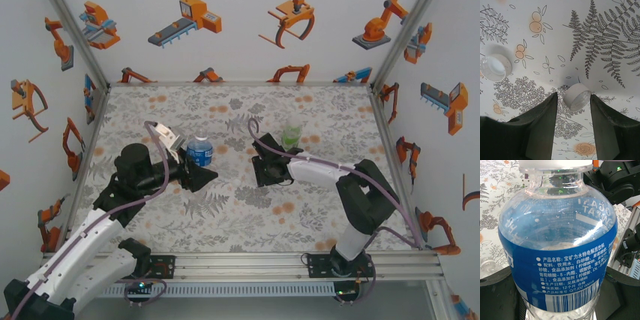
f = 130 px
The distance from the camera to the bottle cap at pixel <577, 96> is 5.3 inches.
